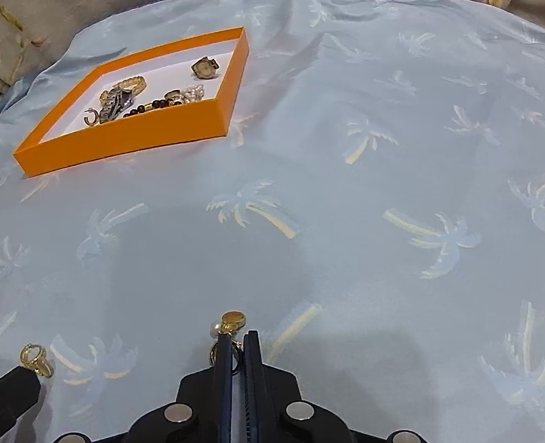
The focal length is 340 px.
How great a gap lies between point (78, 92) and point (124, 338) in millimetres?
347

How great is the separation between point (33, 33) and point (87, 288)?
0.557 metres

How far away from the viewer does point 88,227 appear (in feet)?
0.637

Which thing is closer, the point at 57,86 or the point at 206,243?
the point at 206,243

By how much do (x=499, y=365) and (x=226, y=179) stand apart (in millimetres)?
173

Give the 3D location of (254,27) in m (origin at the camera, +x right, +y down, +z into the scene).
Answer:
(-0.017, -0.245, 0.382)

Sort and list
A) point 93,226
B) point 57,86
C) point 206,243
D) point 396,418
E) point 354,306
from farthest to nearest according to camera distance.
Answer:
point 57,86 > point 93,226 > point 206,243 > point 354,306 > point 396,418

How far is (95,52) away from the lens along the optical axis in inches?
16.80

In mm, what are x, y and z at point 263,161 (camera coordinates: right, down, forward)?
(-5, -38, 212)

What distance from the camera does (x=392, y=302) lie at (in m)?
0.131

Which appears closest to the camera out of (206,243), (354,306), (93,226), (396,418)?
(396,418)

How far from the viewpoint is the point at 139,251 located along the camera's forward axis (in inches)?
6.75

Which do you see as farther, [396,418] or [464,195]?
[464,195]

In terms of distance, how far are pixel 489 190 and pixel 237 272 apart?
149 mm

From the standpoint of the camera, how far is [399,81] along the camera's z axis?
0.913ft

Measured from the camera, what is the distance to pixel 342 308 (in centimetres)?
13.3

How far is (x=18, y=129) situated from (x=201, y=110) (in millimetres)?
343

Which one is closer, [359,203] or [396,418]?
[396,418]

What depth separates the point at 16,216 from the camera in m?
0.224

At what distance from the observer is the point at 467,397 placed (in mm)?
97

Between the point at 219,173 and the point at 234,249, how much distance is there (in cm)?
6.6

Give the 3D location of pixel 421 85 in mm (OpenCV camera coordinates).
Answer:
(135, -124, 272)

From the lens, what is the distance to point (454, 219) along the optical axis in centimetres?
15.8
